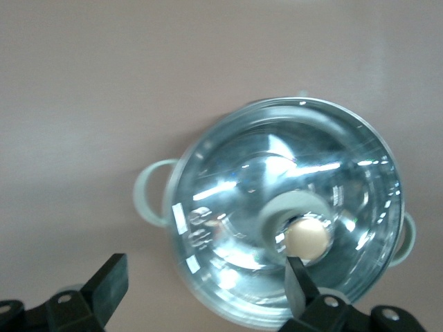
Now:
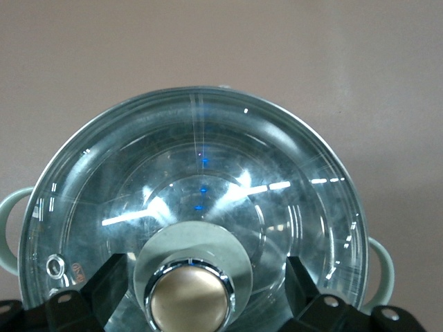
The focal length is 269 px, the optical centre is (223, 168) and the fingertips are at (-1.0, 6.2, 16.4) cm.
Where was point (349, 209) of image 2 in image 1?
[389, 182]
